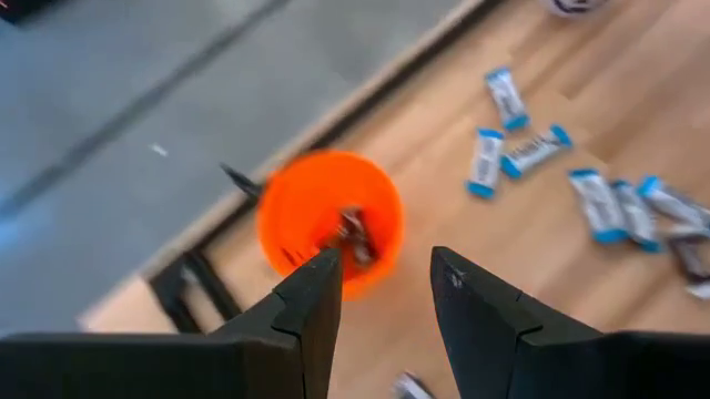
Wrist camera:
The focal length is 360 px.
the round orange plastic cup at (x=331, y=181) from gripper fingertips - 0.310 m
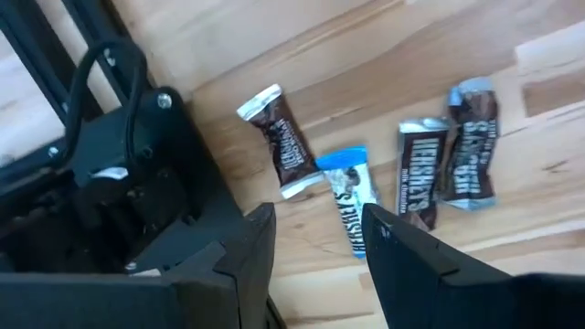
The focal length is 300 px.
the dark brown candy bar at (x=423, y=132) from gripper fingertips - 0.106 m
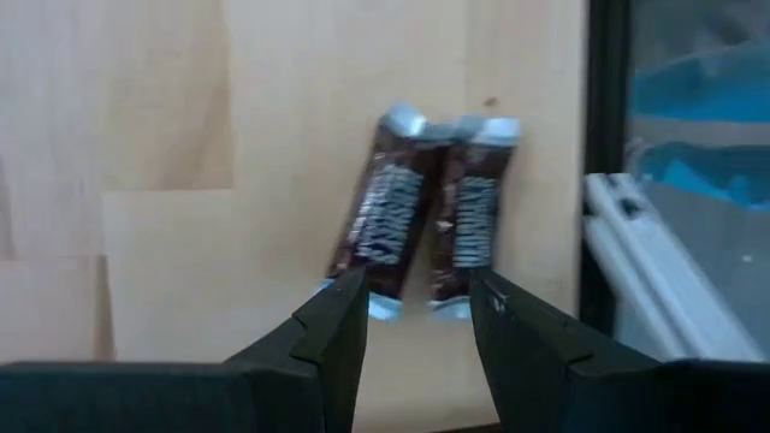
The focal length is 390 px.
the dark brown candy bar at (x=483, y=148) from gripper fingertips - 0.062 m
